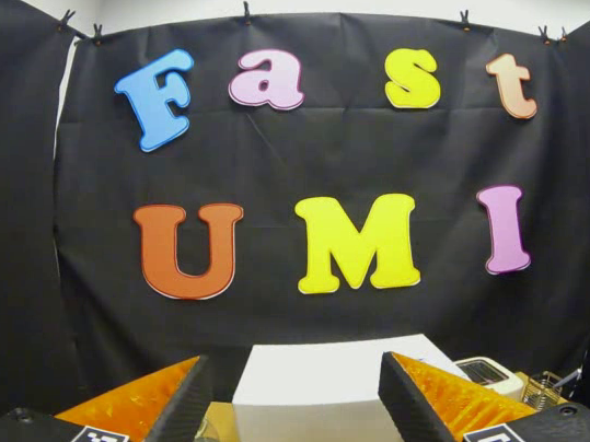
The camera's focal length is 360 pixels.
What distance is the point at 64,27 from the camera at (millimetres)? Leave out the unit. 848
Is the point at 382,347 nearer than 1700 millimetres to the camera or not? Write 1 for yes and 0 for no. 1
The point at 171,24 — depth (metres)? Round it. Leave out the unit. 0.99
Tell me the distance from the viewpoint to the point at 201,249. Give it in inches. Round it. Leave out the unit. 38
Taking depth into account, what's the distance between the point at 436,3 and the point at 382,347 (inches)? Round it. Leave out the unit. 55
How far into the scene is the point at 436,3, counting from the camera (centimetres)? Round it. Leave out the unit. 105
